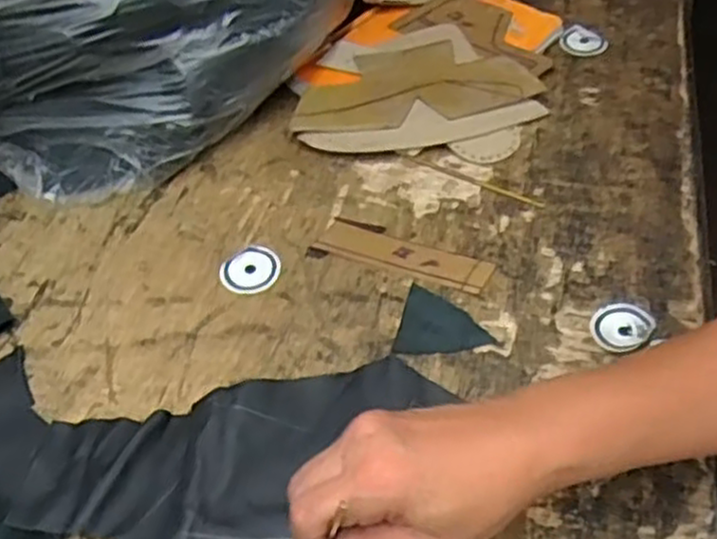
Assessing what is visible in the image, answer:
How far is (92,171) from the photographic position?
0.541 meters

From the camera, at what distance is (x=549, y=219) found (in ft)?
1.658

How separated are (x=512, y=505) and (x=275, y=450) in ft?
0.464

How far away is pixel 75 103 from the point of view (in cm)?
51.3

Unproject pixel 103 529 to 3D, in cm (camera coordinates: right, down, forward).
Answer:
(-12.8, 13.0, 37.3)

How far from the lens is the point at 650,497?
0.381 m

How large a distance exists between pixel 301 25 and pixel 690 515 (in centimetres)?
38.9

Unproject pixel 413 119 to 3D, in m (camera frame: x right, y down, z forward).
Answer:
(0.042, -0.113, 0.559)

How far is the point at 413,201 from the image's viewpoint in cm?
52.4

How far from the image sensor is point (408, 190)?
1.743 feet

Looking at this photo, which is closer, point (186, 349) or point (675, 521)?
point (675, 521)

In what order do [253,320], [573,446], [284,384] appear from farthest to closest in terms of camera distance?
[253,320]
[284,384]
[573,446]

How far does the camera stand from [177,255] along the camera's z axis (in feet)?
1.653

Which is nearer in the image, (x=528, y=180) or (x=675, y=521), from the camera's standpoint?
(x=675, y=521)

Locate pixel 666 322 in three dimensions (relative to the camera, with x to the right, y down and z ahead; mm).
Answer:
(185, 32, 448)

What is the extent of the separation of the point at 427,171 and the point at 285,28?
141 mm

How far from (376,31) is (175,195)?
0.730 ft

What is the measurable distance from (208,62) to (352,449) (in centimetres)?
30.0

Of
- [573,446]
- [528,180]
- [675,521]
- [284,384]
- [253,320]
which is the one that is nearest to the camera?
[573,446]

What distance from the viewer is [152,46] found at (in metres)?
0.489

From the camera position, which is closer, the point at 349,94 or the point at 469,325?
the point at 469,325

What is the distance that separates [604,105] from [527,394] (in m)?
0.321

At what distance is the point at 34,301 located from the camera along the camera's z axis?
0.484 m
